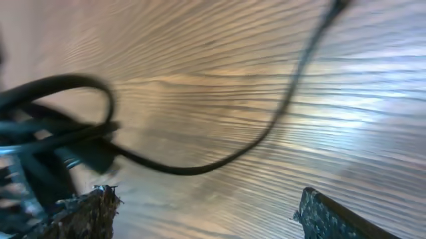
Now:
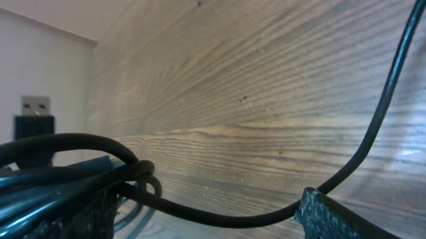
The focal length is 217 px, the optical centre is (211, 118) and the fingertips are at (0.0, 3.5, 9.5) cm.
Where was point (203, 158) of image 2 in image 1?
[161, 109]
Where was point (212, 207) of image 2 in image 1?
[169, 159]
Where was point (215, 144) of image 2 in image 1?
[174, 94]
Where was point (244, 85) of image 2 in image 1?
[211, 29]
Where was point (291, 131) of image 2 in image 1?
[256, 79]
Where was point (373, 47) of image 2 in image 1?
out of view
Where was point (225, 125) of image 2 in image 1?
[187, 73]
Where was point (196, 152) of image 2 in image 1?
[154, 103]
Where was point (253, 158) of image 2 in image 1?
[214, 108]
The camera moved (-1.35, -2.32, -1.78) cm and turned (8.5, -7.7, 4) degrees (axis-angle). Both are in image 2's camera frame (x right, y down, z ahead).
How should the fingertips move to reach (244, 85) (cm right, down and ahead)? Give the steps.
In image 1: (211, 29)
Lens distortion: small
Without the rotation = (211, 29) rotated by (-8.5, 7.7, -4) degrees = (235, 63)
Disparity in y = 63 − 85 = -22 px
Pixels from centre = 63 − 118 = -55 px
Depth = (focal length × move down − pixels from centre × move ahead) ÷ disparity = (217 × (-2.32) − (-55) × (-1.78)) ÷ (-22) = (-503.44 − 97.9) ÷ (-22) = -601.34 ÷ (-22) = 27.3 cm
Right of the camera = (x − centre x) × depth ÷ focal length = (244 − 211) × 27.3 ÷ 217 = 4.2 cm
Down from the camera = (y − centre y) × depth ÷ focal length = (85 − 118) × 27.3 ÷ 217 = -4.2 cm
From the fingertips = (right, down, depth) − fingertips = (4.2, -4.2, 27.3) − (0.0, 3.5, 9.5) = (4.2, -7.7, 17.8) cm
If I closed now, would that point be between the fingertips? no
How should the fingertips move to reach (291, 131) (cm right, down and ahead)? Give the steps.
In image 1: (256, 79)
Lens distortion: small
Without the rotation = (256, 79) rotated by (-8.5, 7.7, -4) degrees = (285, 107)
Disparity in y = 107 − 131 = -24 px
Pixels from centre = 107 − 118 = -11 px
Depth = (focal length × move down − pixels from centre × move ahead) ÷ disparity = (217 × (-2.32) − (-11) × (-1.78)) ÷ (-24) = (-503.44 − 19.58) ÷ (-24) = -523.02 ÷ (-24) = 21.8 cm
Right of the camera = (x − centre x) × depth ÷ focal length = (291 − 211) × 21.8 ÷ 217 = 8.0 cm
Down from the camera = (y − centre y) × depth ÷ focal length = (131 − 118) × 21.8 ÷ 217 = 1.3 cm
From the fingertips = (right, down, depth) − fingertips = (8.0, 1.3, 21.8) − (0.0, 3.5, 9.5) = (8.0, -2.2, 12.3) cm
If I closed now, would that point be between the fingertips? no
